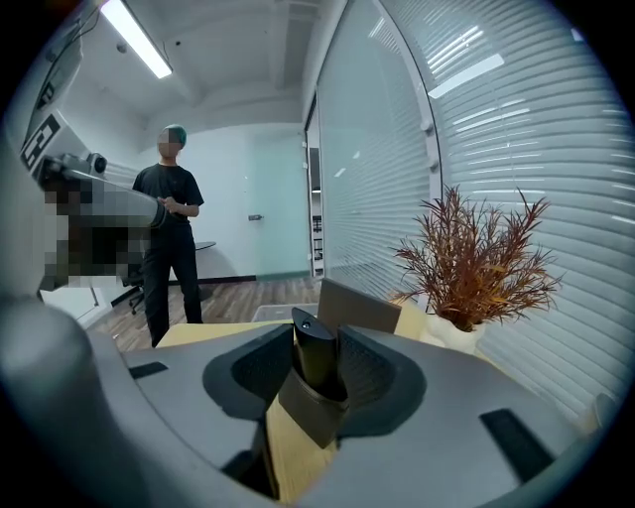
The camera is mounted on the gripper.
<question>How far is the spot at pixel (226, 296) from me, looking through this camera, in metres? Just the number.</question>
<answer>1.90</answer>
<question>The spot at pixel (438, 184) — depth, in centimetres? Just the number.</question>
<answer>28</answer>
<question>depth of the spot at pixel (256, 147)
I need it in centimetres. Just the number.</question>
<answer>193</answer>
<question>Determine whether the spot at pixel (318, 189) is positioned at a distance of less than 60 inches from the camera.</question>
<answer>no</answer>
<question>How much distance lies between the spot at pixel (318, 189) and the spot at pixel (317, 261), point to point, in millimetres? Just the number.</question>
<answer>1203</answer>
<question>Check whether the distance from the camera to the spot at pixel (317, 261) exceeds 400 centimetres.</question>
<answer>no</answer>
